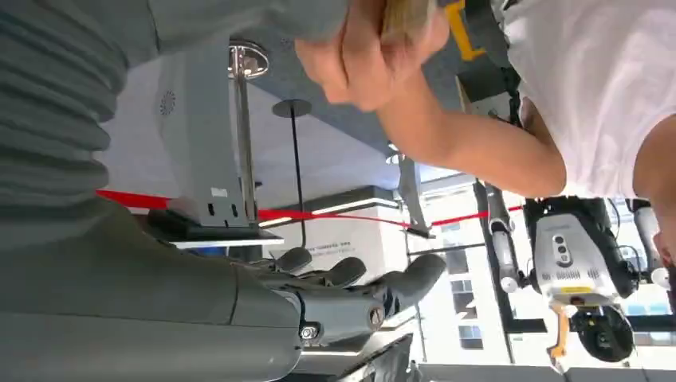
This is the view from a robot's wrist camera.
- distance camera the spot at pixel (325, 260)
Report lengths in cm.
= 573.5
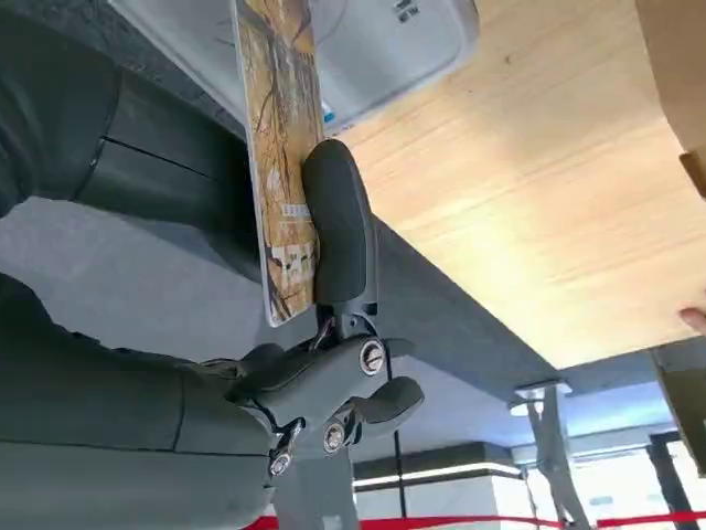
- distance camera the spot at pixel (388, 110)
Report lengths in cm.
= 21.1
